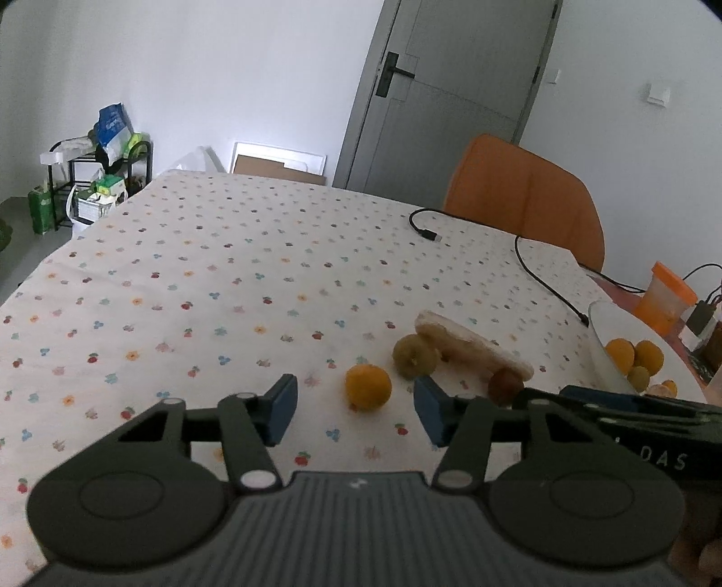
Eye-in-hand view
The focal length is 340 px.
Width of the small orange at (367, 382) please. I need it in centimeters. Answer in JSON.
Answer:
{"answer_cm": 2.5}
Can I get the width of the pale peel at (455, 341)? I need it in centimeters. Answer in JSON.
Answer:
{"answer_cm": 2.0}
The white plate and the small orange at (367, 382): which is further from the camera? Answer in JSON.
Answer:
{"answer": "white plate"}
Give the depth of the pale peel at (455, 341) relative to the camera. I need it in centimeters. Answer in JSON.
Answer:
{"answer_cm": 20.2}
